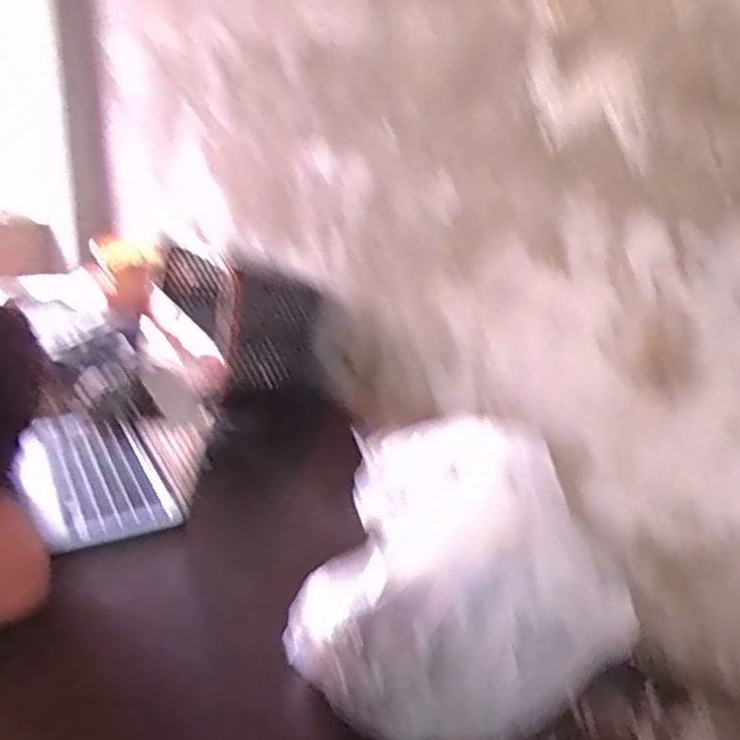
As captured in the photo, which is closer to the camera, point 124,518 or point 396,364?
point 124,518

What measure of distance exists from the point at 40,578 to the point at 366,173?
0.69 metres

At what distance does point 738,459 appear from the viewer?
1.829ft

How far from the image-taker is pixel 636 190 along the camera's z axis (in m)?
0.61

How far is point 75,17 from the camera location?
7.503 ft

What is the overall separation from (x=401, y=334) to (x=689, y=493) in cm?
48.9

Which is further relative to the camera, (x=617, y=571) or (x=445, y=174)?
(x=445, y=174)

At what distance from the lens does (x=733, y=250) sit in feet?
1.78

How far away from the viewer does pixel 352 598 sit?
22.33 inches

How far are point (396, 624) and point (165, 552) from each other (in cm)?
37.3

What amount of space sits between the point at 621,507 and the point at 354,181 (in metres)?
0.65

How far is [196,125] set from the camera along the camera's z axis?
161.8cm

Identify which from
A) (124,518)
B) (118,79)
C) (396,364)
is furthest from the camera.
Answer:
(118,79)

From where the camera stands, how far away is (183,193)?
1743 mm

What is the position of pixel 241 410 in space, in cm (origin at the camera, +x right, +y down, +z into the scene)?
(-20.4, 6.5, 104.8)

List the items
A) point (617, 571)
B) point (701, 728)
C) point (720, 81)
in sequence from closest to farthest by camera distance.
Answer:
point (701, 728)
point (720, 81)
point (617, 571)

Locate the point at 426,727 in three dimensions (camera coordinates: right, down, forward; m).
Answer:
(0.044, 0.276, 0.492)

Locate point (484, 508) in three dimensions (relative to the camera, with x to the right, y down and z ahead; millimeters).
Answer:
(108, 130, 598)

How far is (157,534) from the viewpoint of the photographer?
793 mm

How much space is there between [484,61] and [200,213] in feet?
3.87

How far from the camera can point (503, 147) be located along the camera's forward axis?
733 mm

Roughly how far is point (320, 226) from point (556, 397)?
1.886ft

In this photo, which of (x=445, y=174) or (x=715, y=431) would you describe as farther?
(x=445, y=174)
